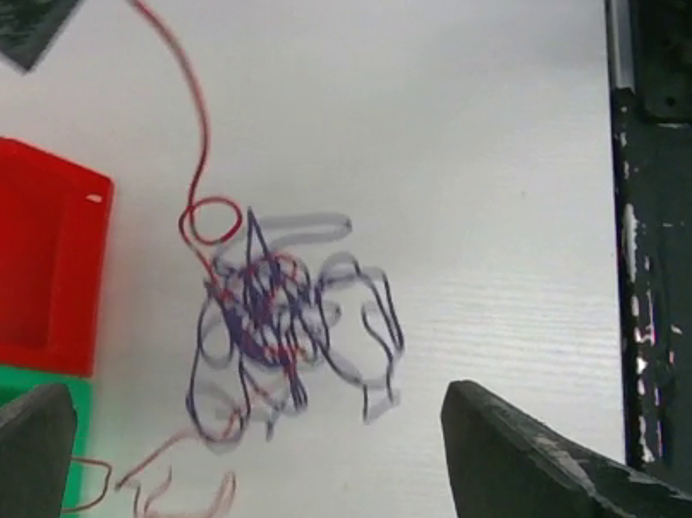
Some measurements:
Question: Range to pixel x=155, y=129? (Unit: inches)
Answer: 18.5 in

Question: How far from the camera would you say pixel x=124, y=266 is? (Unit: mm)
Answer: 444 mm

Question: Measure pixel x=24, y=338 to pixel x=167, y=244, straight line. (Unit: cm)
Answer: 10.3 cm

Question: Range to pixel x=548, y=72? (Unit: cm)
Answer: 48.4 cm

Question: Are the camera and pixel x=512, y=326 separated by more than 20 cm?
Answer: yes

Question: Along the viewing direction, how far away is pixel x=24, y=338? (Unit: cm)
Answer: 42.6 cm

